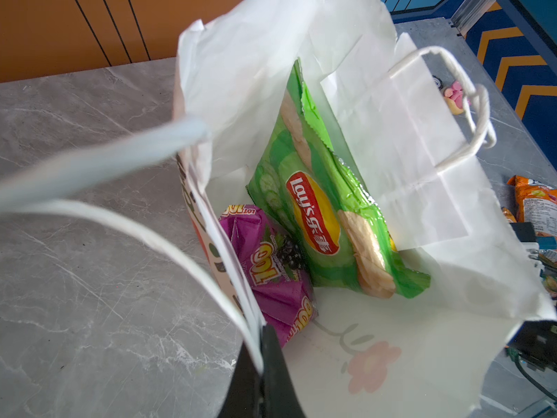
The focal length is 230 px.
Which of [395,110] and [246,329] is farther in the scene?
[395,110]

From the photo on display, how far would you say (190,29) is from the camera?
94 millimetres

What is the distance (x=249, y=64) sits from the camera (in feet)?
0.457

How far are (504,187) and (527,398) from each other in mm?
329

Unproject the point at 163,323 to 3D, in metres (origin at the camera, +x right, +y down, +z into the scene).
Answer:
(-0.157, 0.145, 0.310)

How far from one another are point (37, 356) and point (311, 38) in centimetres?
44.1

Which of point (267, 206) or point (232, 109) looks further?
point (267, 206)

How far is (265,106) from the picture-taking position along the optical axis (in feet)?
0.593

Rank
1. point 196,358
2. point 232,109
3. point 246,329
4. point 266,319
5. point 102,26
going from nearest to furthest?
point 246,329, point 232,109, point 266,319, point 196,358, point 102,26

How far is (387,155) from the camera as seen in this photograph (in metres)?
0.150

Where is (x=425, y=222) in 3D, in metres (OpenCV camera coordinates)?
(0.086, 0.007, 0.145)

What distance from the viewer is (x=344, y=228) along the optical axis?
170mm

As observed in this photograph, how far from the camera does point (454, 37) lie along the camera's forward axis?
0.607 meters

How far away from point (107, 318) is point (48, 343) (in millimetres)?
70

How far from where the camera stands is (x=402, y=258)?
0.164 metres

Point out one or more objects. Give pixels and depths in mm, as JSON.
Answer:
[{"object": "grape packet", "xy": [271, 275], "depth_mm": 226}]

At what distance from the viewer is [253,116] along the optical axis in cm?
18.3

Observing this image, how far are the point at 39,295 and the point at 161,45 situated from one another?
1.428 ft
